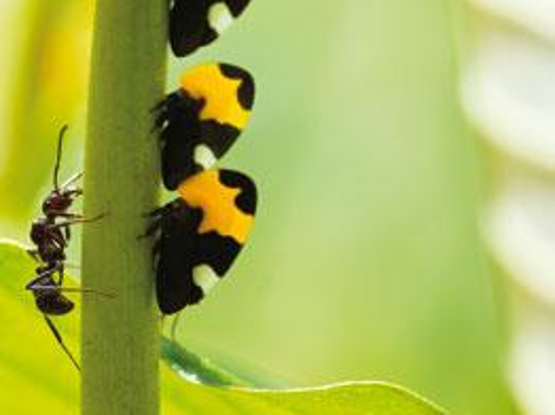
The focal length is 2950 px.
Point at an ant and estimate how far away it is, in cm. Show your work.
Pixel: (56, 248)
Edge pixels: (64, 125), (70, 361)
Size in the image = √((70 − 64)² + (361 − 125)²) = 236 px
Actual size ≈ 1.5 cm
Distance = focal length × actual size ÷ size in the image = 2950 × 1.5 ÷ 236 = 18.8 cm
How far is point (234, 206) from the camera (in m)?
0.16
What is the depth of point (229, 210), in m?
0.16
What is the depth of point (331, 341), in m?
0.24
